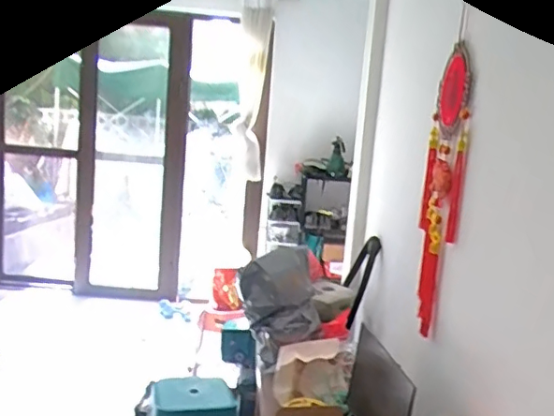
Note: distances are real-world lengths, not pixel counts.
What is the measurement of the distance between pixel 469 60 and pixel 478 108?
0.140 metres

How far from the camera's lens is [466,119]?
153.9 cm

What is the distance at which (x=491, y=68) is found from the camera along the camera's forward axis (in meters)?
1.492

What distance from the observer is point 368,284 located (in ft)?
8.005

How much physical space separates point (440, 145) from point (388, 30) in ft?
3.728

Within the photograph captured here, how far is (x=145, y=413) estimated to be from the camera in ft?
7.125

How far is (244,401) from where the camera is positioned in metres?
2.495

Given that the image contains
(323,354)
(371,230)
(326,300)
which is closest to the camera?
(323,354)

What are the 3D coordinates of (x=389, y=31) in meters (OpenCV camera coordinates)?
(0.527, -0.824, 2.651)

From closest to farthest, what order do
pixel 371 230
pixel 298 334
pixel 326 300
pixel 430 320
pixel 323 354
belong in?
1. pixel 430 320
2. pixel 323 354
3. pixel 298 334
4. pixel 326 300
5. pixel 371 230

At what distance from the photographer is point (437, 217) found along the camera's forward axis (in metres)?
1.682

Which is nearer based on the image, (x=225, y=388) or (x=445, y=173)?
(x=445, y=173)

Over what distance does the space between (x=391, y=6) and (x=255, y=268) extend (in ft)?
4.578

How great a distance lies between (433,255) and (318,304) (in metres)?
0.791

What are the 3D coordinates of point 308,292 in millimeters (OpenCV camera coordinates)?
(119, 323, 2162)

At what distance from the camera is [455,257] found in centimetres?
159.7

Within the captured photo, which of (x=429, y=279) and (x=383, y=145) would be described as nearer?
(x=429, y=279)

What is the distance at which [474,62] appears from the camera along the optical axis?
59.70 inches

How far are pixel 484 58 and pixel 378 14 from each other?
1.295 metres

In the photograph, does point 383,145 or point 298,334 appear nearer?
point 298,334

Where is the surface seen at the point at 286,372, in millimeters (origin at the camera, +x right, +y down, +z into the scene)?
(32, 535, 1850)

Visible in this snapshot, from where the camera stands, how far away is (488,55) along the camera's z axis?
1.491 m

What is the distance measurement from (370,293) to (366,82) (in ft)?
3.457
